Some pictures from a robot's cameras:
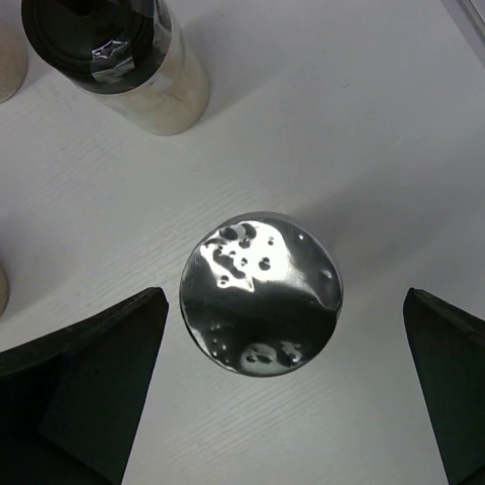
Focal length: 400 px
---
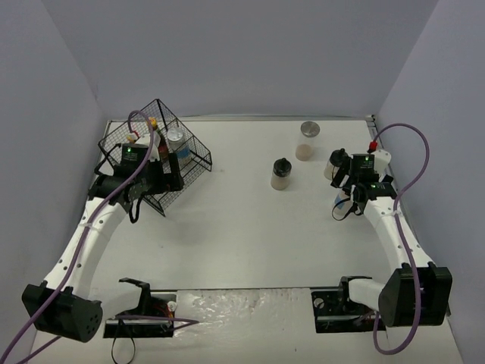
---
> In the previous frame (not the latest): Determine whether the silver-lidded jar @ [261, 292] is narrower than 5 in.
yes
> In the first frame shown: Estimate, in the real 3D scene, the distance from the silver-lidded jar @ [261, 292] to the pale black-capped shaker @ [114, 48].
approximately 5.1 in
